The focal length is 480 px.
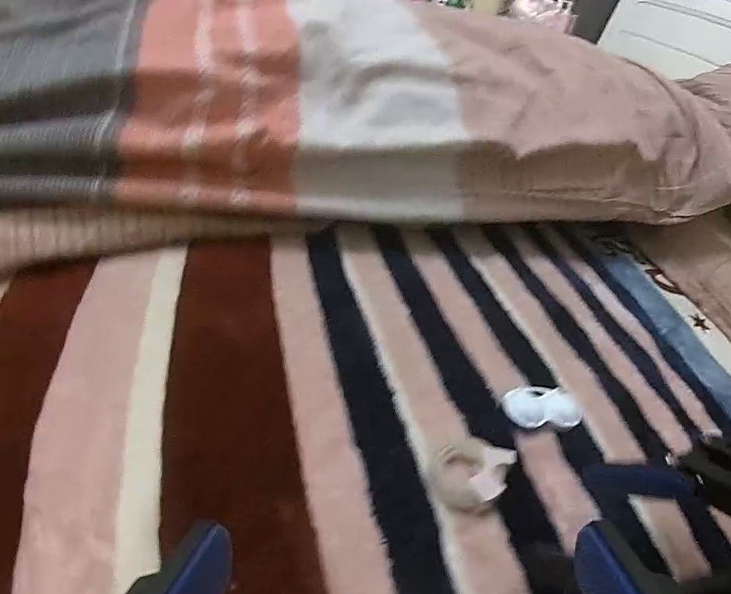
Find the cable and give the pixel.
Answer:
(473, 476)

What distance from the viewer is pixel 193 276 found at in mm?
364

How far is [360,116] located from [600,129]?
0.917ft

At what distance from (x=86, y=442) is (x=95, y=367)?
6.0cm

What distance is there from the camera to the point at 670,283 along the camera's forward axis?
56.3cm

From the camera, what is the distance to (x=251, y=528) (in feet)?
0.659

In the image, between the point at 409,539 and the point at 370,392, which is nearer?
the point at 409,539

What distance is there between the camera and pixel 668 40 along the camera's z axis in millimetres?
1017

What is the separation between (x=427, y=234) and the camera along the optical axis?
516mm

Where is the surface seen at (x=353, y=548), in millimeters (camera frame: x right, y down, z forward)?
(-7, 117, 203)

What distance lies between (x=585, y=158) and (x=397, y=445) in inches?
15.84

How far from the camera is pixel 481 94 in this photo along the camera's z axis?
18.42 inches

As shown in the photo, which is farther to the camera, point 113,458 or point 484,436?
point 484,436

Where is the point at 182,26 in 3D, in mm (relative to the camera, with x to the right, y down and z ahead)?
(-181, -274, 395)

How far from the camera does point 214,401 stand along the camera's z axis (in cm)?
26.3

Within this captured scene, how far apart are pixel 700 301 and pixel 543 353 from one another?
1.108 feet

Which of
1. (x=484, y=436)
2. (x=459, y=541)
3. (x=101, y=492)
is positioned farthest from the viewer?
(x=484, y=436)

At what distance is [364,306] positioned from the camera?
376mm

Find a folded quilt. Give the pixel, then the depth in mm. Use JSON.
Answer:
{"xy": [250, 100], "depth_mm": 398}
